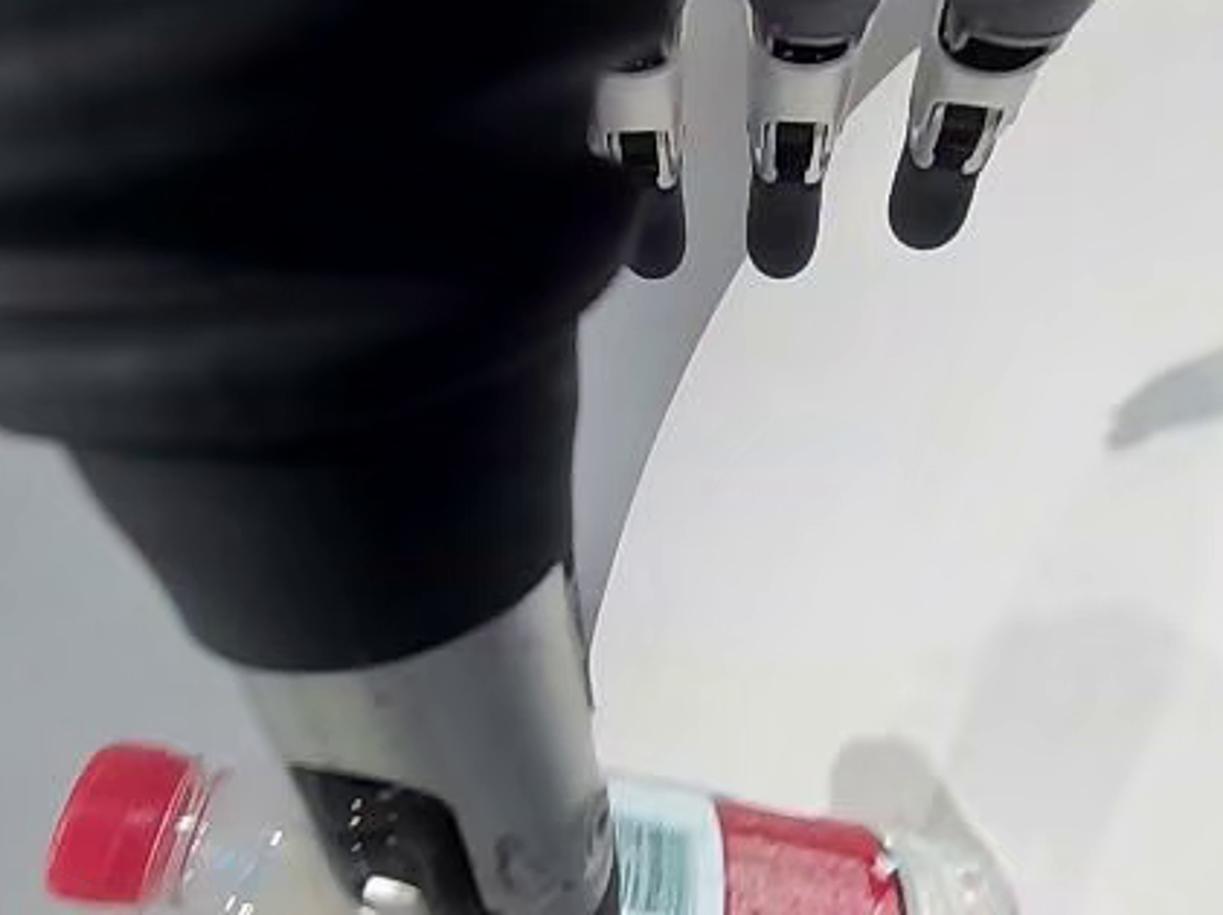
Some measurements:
**is the red cap over 0.01m wide
Options: Yes | No**
Yes

